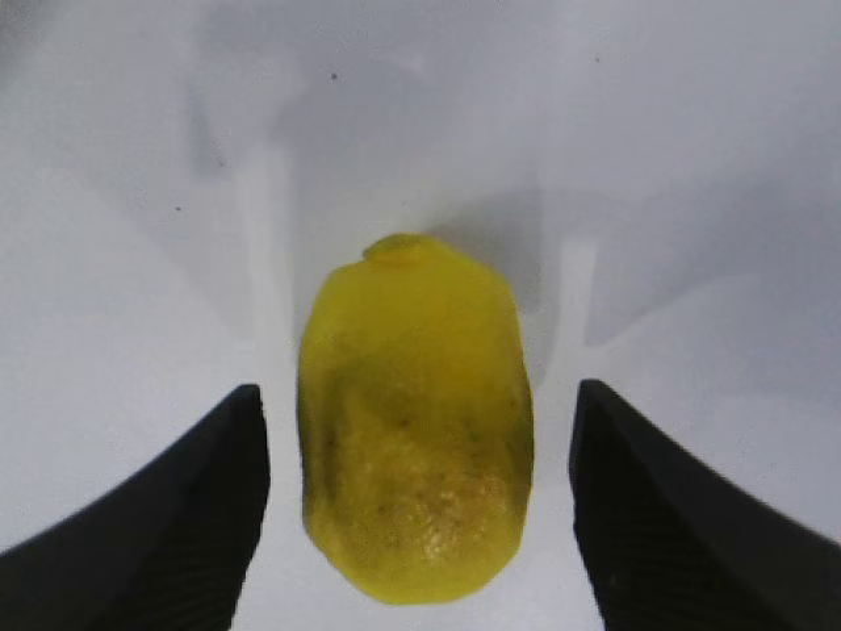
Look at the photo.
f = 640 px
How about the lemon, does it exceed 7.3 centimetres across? No
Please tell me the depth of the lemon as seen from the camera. 9.8 centimetres
